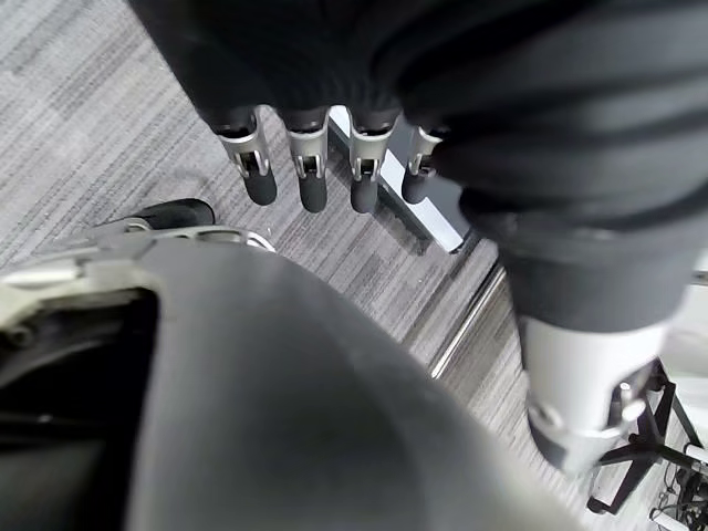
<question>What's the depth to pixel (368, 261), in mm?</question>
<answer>689 mm</answer>
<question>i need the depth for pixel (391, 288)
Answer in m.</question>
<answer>0.72 m</answer>
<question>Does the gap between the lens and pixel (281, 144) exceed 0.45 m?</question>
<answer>Yes</answer>
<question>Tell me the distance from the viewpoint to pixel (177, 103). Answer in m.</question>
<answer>0.51 m</answer>
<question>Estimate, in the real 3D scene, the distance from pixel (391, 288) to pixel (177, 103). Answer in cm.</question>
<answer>48 cm</answer>
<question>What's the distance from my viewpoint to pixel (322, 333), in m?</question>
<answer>0.10 m</answer>
